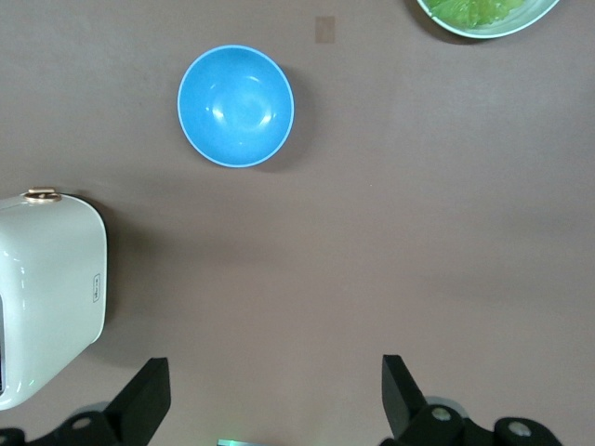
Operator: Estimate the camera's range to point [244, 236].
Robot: 51.0 cm
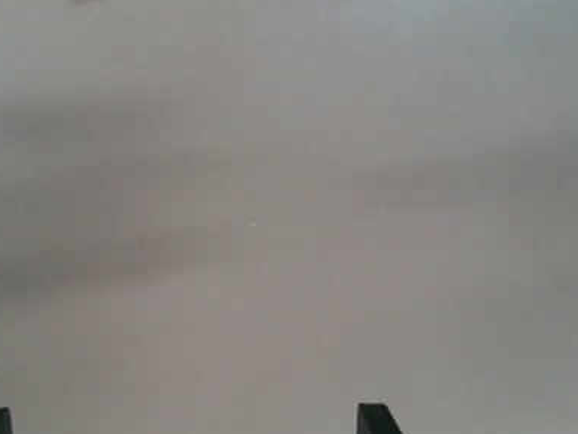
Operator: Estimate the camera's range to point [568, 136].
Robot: 43.7 cm
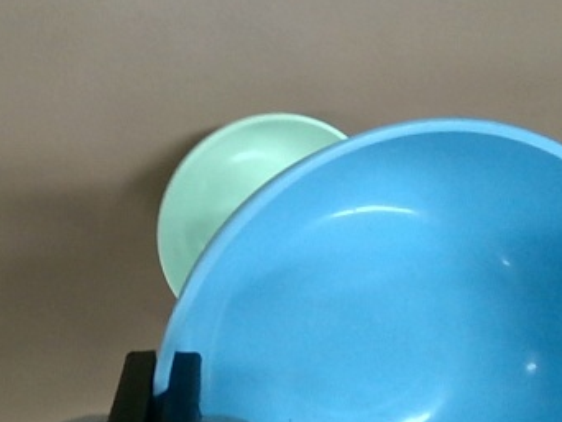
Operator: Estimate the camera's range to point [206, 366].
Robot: 17.6 cm
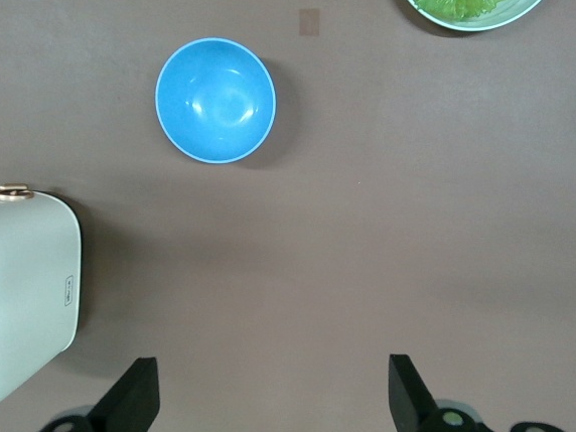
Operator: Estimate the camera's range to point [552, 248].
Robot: 49.8 cm
